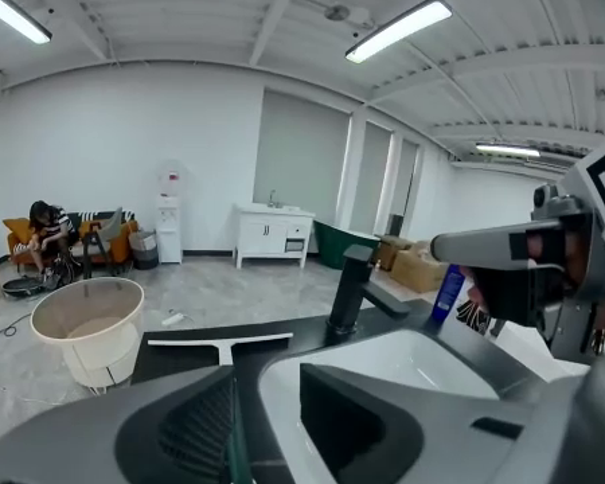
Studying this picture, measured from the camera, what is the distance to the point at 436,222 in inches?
180.99

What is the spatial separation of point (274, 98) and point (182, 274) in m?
2.692

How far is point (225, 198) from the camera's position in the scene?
260.9cm

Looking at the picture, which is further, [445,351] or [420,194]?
[420,194]

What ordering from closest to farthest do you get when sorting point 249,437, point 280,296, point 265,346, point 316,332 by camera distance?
point 249,437 < point 265,346 < point 316,332 < point 280,296

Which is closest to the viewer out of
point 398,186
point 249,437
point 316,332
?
point 249,437

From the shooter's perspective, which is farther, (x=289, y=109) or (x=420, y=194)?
(x=420, y=194)

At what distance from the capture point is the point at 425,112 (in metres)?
3.088

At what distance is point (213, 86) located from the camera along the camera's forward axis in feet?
7.102

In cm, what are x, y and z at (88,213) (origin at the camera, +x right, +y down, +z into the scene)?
(-269.5, -48.5, 176.1)

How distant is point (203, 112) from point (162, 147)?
68.6 centimetres

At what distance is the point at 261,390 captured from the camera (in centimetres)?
22.7

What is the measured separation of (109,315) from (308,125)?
332.1 centimetres

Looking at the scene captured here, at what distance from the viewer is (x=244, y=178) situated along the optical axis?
2.659m

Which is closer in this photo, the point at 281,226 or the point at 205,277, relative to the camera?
the point at 205,277

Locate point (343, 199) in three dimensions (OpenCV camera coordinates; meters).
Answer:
(0.698, -0.721, 3.478)

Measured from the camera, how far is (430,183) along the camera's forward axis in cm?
418.8

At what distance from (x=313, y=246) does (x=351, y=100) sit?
251.8 centimetres

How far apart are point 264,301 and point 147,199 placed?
78.75 inches

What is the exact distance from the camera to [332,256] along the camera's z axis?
117.22 inches

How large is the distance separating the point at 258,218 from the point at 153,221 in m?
1.408

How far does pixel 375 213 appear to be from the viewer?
398.3cm

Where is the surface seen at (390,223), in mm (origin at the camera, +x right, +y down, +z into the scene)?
(1833, -399, 4192)
